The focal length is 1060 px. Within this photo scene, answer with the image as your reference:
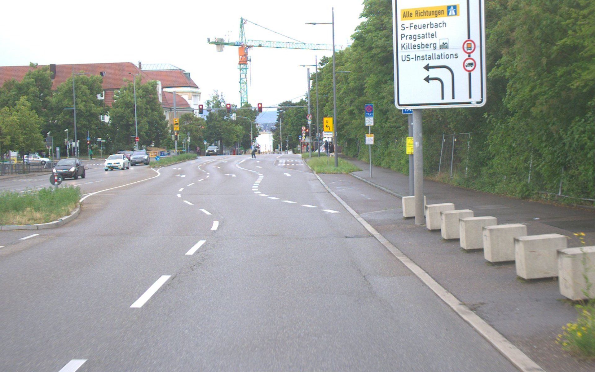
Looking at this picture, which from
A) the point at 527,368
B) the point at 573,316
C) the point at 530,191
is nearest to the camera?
the point at 527,368

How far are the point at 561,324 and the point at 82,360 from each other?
4034 mm

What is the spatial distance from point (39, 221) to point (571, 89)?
1195cm

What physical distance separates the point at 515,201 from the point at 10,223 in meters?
12.4

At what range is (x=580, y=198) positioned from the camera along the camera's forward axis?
2499 cm

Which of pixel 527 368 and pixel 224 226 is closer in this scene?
pixel 527 368

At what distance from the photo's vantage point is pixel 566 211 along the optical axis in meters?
22.2

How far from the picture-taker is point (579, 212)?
22.1 m

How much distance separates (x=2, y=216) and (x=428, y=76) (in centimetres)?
1017

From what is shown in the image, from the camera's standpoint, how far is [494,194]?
29.9 m

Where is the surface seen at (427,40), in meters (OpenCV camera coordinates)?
(2.68, -2.87, 21.62)

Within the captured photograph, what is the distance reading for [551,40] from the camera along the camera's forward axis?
23.5m

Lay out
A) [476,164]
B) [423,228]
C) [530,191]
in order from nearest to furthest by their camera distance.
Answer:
[423,228], [530,191], [476,164]

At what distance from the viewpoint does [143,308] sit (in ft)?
34.9

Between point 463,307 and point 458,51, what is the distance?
11.5m

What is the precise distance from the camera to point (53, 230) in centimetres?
2177

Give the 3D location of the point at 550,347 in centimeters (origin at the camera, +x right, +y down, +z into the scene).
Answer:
(199, 129, 830)

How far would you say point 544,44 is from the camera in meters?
24.2

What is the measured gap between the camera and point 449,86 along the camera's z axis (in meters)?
21.4

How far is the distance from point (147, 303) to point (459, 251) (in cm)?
627

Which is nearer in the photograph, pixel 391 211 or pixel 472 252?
pixel 472 252

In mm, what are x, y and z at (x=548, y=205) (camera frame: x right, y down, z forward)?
(5859, 529, 24596)
